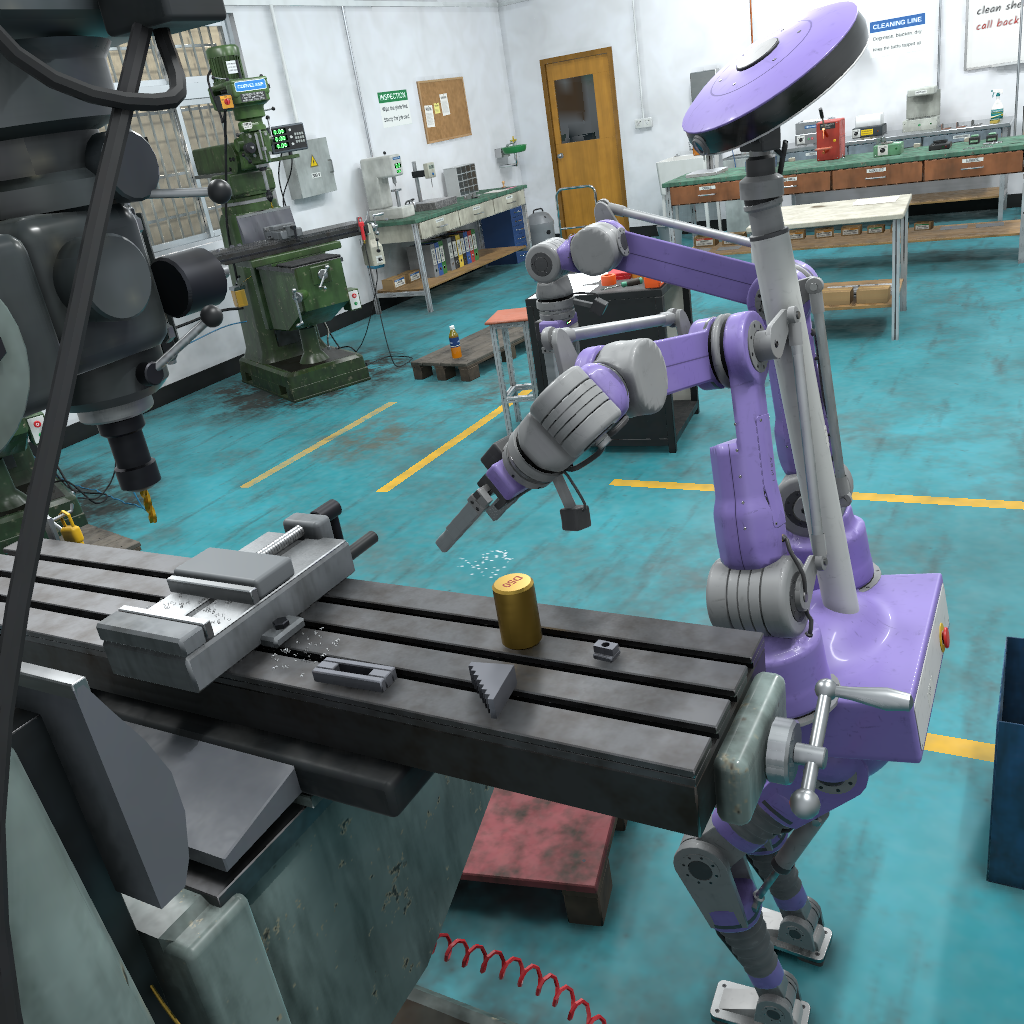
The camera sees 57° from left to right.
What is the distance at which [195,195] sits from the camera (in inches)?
39.41

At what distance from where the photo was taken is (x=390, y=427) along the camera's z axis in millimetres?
5652

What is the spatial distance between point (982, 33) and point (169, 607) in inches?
394.52

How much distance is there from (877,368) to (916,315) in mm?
1172

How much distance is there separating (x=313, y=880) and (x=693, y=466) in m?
3.424

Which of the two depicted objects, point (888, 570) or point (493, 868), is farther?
point (888, 570)

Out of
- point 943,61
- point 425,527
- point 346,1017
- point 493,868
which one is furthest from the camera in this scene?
point 943,61

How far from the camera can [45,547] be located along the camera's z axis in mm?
1659

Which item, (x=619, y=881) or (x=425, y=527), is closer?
(x=619, y=881)

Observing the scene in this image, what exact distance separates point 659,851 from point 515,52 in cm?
1062.5

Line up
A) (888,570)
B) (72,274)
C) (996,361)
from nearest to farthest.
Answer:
(72,274) → (888,570) → (996,361)

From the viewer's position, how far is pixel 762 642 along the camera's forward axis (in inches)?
41.72

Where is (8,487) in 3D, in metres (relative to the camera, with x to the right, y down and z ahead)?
(-2.525, -0.123, 4.686)

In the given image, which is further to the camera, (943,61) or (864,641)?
(943,61)

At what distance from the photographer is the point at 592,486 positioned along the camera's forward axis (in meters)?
4.326

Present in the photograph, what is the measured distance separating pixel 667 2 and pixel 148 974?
1083.7 centimetres

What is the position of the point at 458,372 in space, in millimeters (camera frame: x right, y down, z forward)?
(-378, -986, 6606)

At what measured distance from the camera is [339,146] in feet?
28.115

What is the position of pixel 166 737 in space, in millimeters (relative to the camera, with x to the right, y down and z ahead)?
(-450, 294, 1216)

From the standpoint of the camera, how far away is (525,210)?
1022.5cm

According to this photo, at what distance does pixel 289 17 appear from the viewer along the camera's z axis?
791.4cm

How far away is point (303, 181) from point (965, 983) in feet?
25.349

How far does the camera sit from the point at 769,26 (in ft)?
31.255
